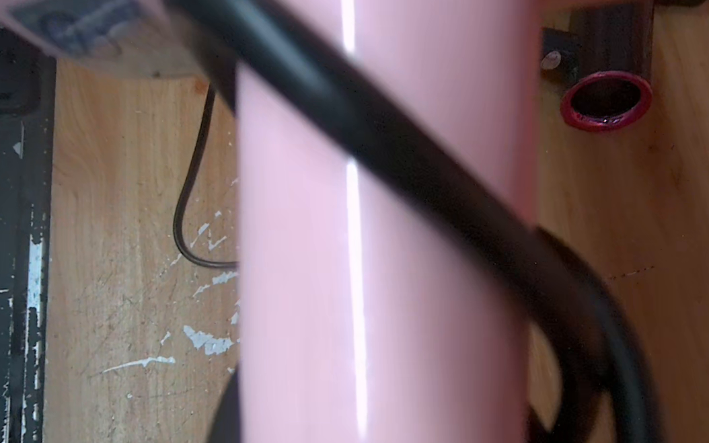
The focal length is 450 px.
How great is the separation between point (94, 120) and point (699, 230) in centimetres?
56.2

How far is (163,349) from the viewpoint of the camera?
34.6cm

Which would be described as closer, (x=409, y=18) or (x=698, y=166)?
(x=409, y=18)

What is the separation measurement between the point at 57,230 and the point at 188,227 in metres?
0.10

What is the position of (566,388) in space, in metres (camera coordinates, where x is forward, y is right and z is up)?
(0.066, 0.033, -0.024)

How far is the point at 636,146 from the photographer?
1.478ft

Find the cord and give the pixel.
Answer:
[415,152]

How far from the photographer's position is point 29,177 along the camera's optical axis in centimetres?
38.4

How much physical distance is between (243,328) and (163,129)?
1.242 feet

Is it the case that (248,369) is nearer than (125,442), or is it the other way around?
(248,369)

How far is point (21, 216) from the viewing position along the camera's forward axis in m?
0.37

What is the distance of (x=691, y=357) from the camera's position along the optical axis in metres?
0.38

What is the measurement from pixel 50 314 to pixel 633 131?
54.4 centimetres

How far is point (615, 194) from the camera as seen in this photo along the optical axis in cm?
42.9

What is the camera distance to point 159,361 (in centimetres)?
34.3

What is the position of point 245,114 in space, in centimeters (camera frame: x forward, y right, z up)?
(6.5, -1.5, 1.3)

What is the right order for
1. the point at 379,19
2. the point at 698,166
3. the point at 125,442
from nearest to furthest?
1. the point at 379,19
2. the point at 125,442
3. the point at 698,166

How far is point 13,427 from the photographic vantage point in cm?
32.1
